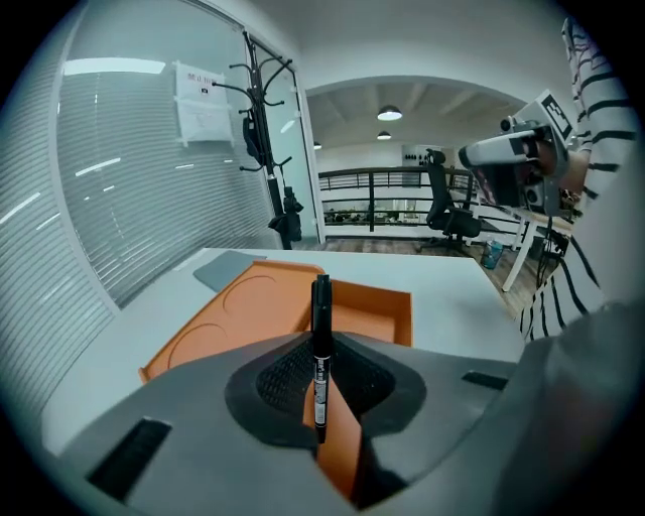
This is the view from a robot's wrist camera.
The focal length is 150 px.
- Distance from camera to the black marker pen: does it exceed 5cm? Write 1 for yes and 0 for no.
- 1
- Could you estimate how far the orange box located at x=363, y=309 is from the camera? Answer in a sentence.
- The picture puts the orange box located at x=363, y=309 at a depth of 23.0cm.
